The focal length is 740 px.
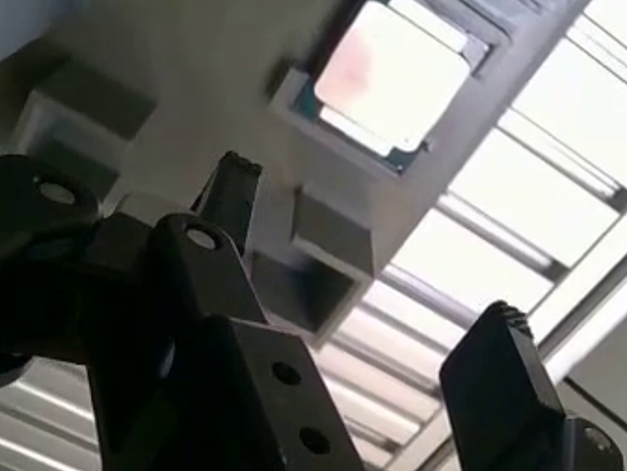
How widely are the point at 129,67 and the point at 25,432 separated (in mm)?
193

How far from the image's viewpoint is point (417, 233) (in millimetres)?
299

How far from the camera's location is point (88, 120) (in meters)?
0.232

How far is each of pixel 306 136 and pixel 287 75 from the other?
0.090ft

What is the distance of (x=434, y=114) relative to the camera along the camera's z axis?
0.829 ft

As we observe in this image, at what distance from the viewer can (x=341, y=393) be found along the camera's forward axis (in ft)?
1.110

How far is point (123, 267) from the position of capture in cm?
10.3

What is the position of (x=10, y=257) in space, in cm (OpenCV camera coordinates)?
(-3.7, 0.3, 9.0)

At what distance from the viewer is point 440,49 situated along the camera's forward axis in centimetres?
24.3

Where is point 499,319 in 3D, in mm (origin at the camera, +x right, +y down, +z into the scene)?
(37, 17, 146)

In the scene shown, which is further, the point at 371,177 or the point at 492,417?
the point at 371,177

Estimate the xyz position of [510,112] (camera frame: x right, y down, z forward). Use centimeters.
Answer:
(7.4, -4.6, 27.5)

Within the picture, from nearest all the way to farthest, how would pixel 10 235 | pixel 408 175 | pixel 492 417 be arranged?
pixel 10 235 → pixel 492 417 → pixel 408 175

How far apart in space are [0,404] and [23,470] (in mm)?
43

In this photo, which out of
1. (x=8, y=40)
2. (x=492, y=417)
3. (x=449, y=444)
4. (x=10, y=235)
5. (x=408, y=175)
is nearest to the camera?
(x=10, y=235)

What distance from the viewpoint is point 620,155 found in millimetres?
282

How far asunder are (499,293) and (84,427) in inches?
8.08

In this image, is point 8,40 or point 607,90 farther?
point 607,90

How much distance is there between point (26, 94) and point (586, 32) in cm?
20.0

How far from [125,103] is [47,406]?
16.3cm

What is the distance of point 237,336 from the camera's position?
87mm

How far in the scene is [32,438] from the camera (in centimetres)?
35.5

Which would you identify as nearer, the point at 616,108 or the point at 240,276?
the point at 240,276
